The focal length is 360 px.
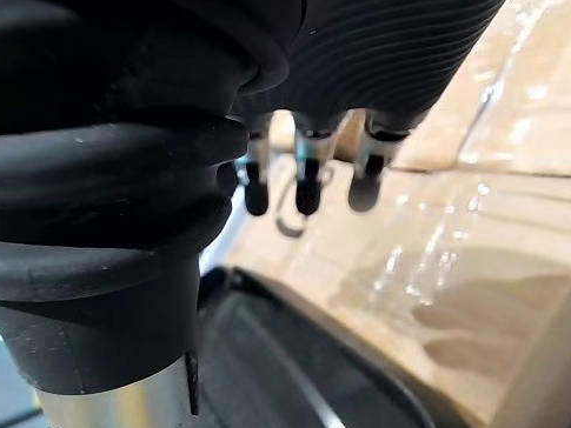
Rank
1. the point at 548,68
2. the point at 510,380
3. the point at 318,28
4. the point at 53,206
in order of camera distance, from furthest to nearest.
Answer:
the point at 548,68, the point at 510,380, the point at 318,28, the point at 53,206

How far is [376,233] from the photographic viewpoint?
240 millimetres

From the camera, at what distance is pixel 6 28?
0.126 feet

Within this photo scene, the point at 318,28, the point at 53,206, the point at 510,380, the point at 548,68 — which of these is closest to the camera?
the point at 53,206

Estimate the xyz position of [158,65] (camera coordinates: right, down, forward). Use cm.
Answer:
(-1.7, -1.9, 4.8)

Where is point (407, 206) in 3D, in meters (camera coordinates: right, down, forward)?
(0.077, -0.004, 0.232)

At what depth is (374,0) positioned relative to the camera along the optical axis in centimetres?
7.0

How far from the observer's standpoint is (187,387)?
80 millimetres

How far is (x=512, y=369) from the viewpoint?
0.492ft

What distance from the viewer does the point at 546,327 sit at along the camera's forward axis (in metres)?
0.151

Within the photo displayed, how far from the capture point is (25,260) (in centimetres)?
4.9

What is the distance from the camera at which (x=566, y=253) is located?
0.158 m

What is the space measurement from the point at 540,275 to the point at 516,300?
0.015 m

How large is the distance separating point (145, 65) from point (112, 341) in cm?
4.7

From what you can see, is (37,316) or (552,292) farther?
(552,292)

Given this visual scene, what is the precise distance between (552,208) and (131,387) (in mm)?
188

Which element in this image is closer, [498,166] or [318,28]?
[318,28]

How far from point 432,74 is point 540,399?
13.9 centimetres

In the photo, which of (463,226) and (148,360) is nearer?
(148,360)

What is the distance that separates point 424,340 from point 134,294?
0.159 metres

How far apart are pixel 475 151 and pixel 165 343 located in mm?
206

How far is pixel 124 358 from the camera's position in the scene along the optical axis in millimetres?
64

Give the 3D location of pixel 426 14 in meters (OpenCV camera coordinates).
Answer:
(0.027, -0.037, 0.073)
